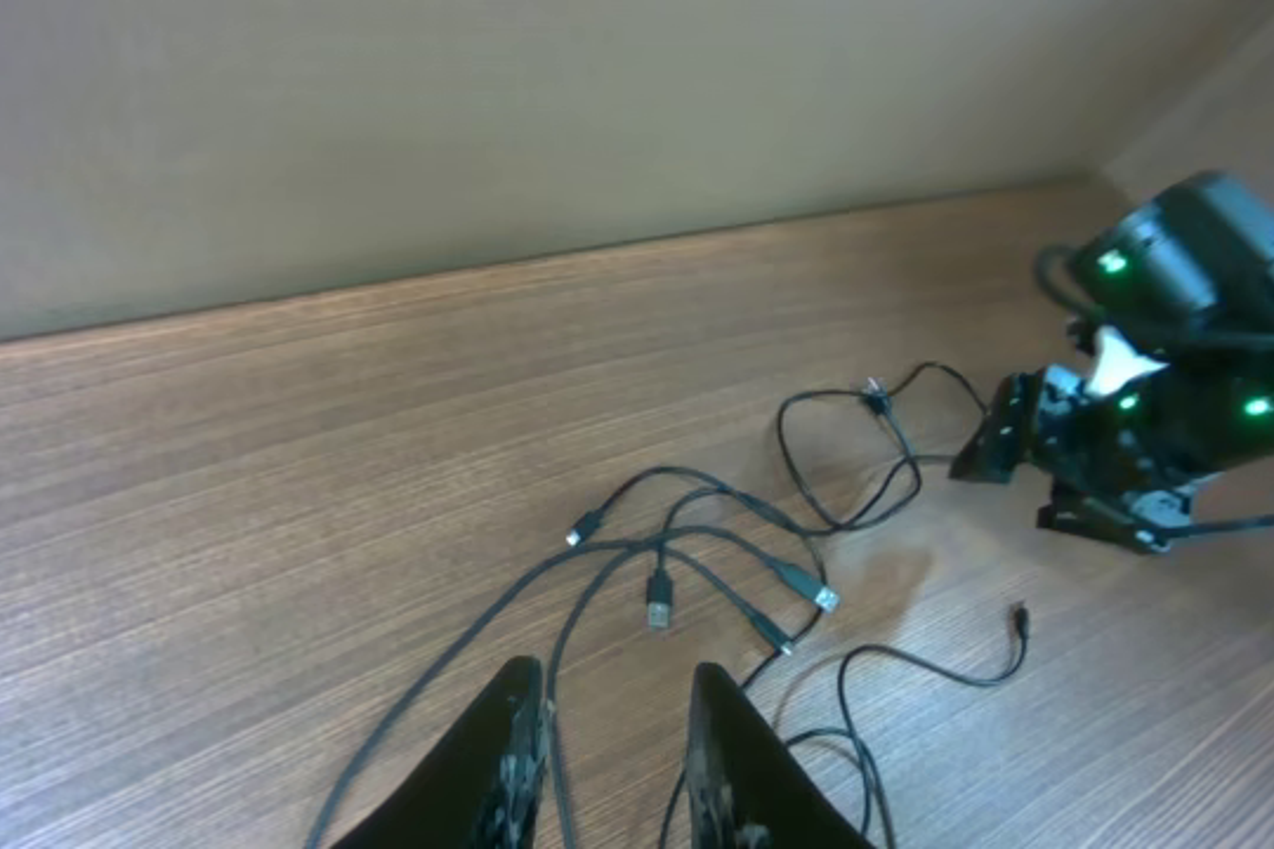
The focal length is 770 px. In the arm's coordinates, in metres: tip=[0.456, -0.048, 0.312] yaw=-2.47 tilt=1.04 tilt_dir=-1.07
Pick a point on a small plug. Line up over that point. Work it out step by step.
Small plug: at (657, 590)
Spot straight below the gripper: (425, 844)
Gap right in the picture ≈ 0.117 m
Gap up in the picture ≈ 0.137 m
Picture right, in the arm's axes = (cos(yaw), sin(yaw)) = (cos(-2.47), sin(-2.47)) = (-0.783, -0.622)
Picture up, in the arm's axes = (-sin(yaw), cos(yaw)) = (0.622, -0.783)
Move = gap right × picture right + gap up × picture up = 0.117 × (-0.783, -0.622) + 0.137 × (0.622, -0.783) = (-0.006, -0.180) m
New position = tip + move = (0.456, -0.048) + (-0.006, -0.180) = (0.450, -0.228) m
Length of the move = √((-0.006)² + (-0.180)²) = 0.180 m
Lined up to begin with (within 0.02 m)? 0.180 ≥ 0.02, so no
